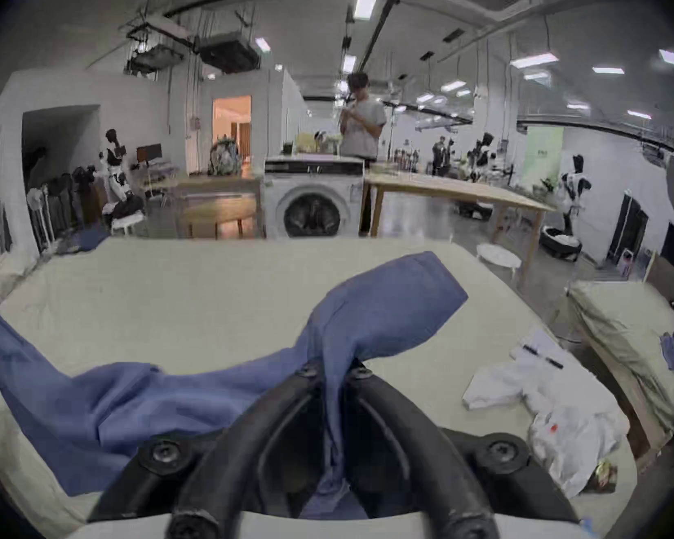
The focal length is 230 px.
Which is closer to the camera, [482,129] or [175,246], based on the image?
[175,246]

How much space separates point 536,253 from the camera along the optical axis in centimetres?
250.1

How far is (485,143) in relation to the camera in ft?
10.169

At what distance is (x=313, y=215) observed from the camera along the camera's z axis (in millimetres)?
1415

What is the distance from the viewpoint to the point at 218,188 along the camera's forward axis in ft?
4.406

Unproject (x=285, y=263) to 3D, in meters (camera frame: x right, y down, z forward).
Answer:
(-0.164, -0.019, 0.723)

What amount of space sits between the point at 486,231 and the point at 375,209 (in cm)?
280.8

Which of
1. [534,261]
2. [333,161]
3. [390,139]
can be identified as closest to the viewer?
[333,161]

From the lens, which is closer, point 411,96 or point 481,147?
point 481,147

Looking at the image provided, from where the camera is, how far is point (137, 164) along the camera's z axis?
357.7 cm

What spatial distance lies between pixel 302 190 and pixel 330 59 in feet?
26.189

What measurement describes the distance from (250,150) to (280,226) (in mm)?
5328

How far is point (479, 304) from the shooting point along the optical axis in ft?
1.864

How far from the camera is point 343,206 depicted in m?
1.359

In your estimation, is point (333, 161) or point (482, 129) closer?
point (333, 161)

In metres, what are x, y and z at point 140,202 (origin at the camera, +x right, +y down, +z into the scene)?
(-3.197, -1.048, 2.766)

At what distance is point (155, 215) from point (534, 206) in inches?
199.98

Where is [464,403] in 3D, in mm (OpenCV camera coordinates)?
(220, 233, 320)

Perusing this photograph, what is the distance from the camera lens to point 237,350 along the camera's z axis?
0.410 meters

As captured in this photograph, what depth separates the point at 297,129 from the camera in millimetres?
6891

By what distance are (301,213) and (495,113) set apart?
643.0cm

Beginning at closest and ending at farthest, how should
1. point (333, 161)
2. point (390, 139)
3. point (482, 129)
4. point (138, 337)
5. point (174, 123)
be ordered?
point (138, 337)
point (333, 161)
point (174, 123)
point (482, 129)
point (390, 139)

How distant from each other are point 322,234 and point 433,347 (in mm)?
1145
